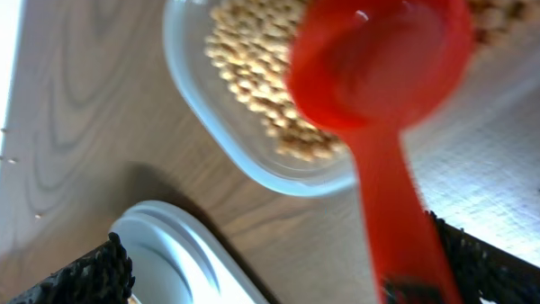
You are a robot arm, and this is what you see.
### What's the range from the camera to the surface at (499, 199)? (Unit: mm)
164

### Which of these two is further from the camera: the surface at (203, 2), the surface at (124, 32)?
surface at (124, 32)

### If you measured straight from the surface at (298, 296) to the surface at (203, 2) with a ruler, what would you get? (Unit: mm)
243

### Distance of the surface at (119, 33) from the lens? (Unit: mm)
251

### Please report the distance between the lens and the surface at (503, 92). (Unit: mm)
147

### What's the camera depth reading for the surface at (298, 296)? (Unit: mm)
261

